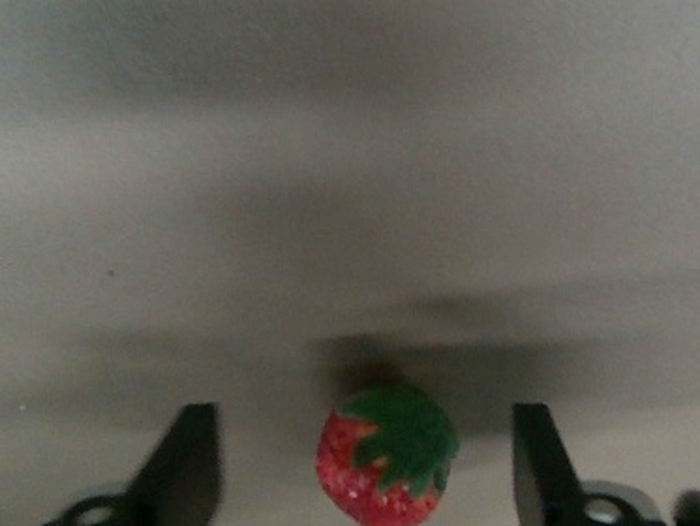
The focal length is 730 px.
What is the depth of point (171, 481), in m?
0.126
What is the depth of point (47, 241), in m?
0.162
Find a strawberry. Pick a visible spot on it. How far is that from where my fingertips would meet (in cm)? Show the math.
Where the fingertips would meet: at (347, 432), depth ~ 16.4 cm
Strawberry: at (387, 442), depth ~ 16.0 cm
Ahead = object depth - fingertip depth = 16.0 - 16.4 = -0.4 cm
Right of the fingertips ~ 0.9 cm
Down from the fingertips ~ 0.1 cm
Straight-line distance = sqrt(ahead**2 + right**2 + down**2) = sqrt((-0.4)**2 + 0.9**2 + 0.1**2) = 1.0 cm
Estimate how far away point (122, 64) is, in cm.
14.8
